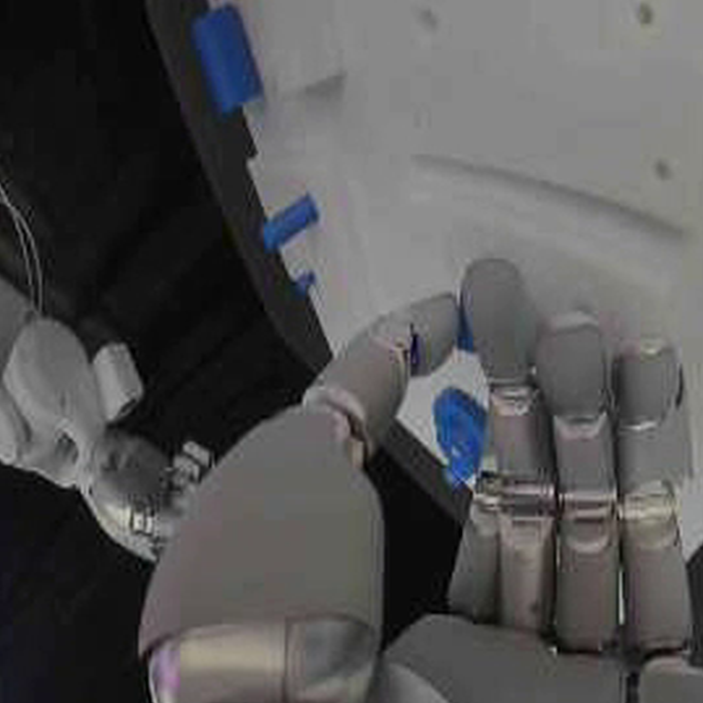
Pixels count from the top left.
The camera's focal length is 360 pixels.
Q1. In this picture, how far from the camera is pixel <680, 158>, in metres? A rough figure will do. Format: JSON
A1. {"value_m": 0.06}

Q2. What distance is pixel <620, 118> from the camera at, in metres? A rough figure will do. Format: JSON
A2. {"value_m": 0.07}

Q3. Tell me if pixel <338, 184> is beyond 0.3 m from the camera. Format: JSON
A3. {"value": false}

